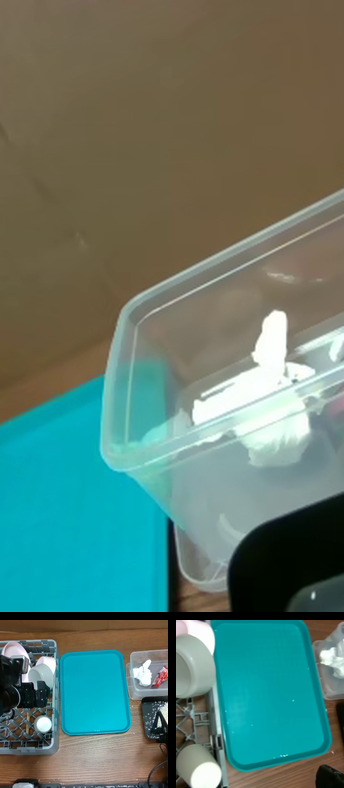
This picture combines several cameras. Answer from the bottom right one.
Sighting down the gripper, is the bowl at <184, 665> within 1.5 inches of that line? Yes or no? no
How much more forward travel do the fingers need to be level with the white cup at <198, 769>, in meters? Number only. 0.136
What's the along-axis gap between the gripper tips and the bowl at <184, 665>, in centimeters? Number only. 20.2
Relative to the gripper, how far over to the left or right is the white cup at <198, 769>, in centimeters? left 6.6
